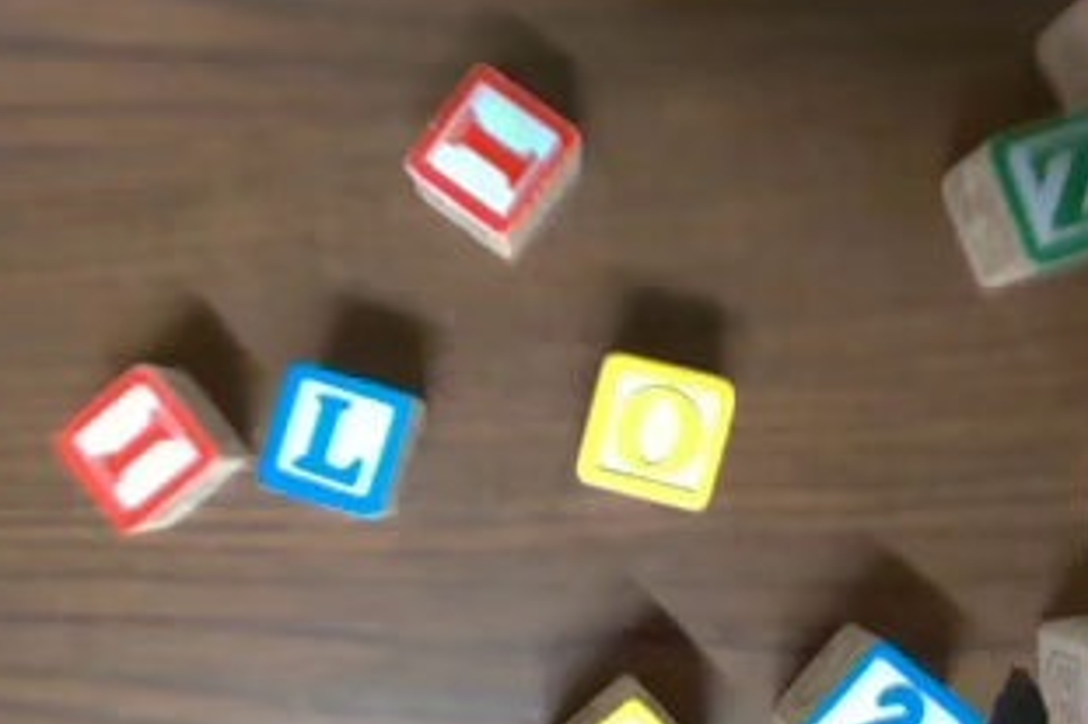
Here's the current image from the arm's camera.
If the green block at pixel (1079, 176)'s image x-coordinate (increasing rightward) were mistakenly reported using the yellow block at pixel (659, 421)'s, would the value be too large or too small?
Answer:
too small
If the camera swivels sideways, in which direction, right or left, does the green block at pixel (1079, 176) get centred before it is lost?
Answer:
right
